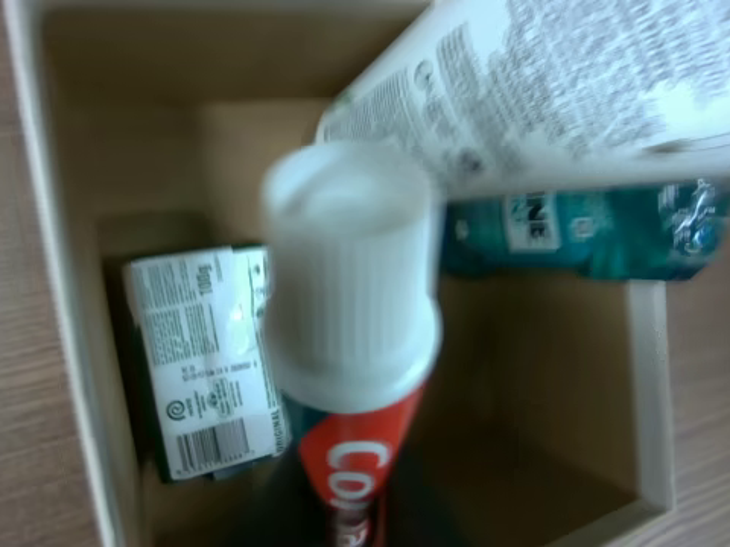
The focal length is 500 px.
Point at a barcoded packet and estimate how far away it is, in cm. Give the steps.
Pixel: (201, 365)
Endpoints: (193, 250), (221, 477)
Size in pixels = √((221 − 193)² + (477 − 250)²) = 229 px
Actual size ≈ 8.8 cm
Depth = focal length × actual size ÷ size in pixels = 500 × 8.8 ÷ 229 = 19.2 cm
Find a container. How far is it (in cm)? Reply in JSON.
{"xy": [81, 304], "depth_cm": 11.1}
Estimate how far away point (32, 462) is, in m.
0.191
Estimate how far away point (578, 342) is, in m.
0.209
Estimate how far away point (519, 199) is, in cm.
17.1
